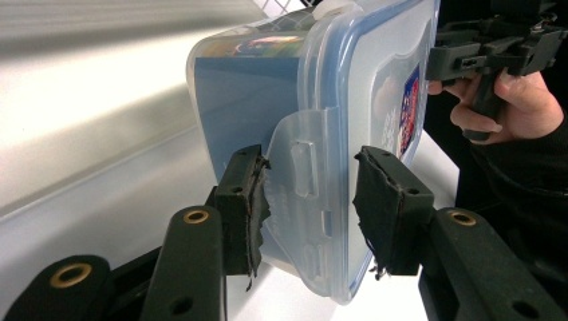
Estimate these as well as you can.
Between the translucent lid latch @ (304, 194) and pixel (418, 225), which is further from where the shot was taken? the translucent lid latch @ (304, 194)
What's the depth of pixel (79, 252) in this frame? ~14.9 cm
How far apart, point to point, are the translucent lid latch @ (304, 194) and pixel (415, 47)? ~14.3 cm
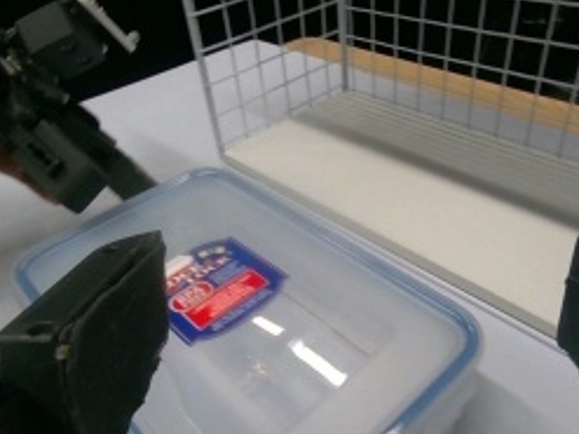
Between the box @ (287, 346) and pixel (202, 76), which is further from where the shot was taken? pixel (202, 76)
What's the depth of pixel (352, 123) in this frame? ~44.7 cm
How far apart, point to point, are pixel (202, 76) and the box @ (287, 346)? ~26.9 cm
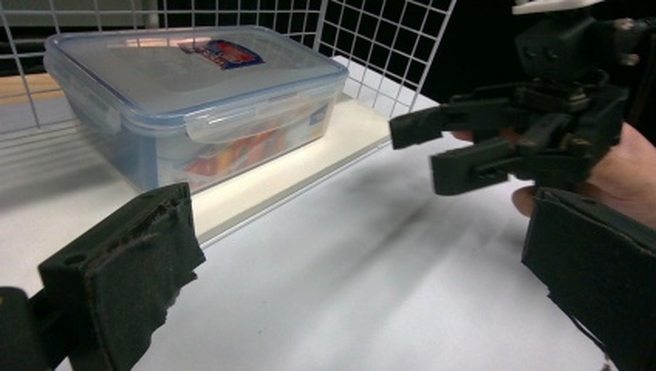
Between the lidded container @ (192, 93) and pixel (333, 241), which is further from where the shot was taken? pixel (333, 241)
What's the depth of pixel (543, 220) in this frame? ~8.2 cm
How far apart, point to point, are the lidded container @ (192, 93) and pixel (144, 187)? ~6.9 cm
